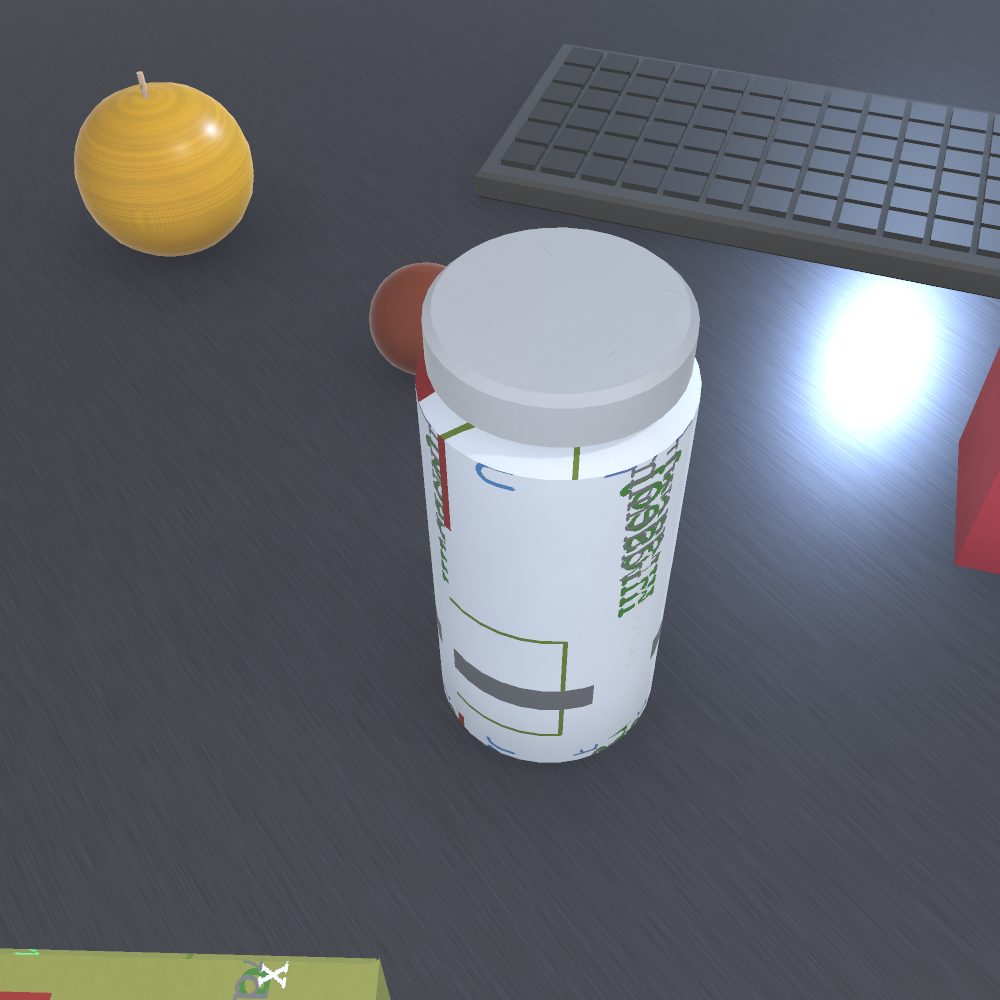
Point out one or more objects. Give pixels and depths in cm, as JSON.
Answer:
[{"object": "jar", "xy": [554, 480], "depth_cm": 23.0}]

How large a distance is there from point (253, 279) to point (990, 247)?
1.014 feet

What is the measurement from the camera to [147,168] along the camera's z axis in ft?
1.444

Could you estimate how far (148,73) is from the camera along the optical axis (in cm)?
59.8

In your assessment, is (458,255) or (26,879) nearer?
(26,879)

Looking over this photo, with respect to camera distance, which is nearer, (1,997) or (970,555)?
(1,997)

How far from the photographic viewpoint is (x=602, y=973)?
0.287 m

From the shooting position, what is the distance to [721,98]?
0.541m

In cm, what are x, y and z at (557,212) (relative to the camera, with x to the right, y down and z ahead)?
(2.6, -13.1, 50.9)

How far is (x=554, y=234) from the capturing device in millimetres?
252

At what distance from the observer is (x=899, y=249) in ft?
1.526

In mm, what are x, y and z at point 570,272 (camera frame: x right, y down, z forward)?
(15, -50, 243)

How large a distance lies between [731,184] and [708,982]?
0.338 meters

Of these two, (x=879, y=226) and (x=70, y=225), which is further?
(x=70, y=225)

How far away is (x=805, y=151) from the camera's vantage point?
1.671 ft

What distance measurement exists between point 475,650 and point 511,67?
41.0 cm

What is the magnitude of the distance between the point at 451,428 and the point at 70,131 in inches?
16.49

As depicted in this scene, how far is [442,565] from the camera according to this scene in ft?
0.911
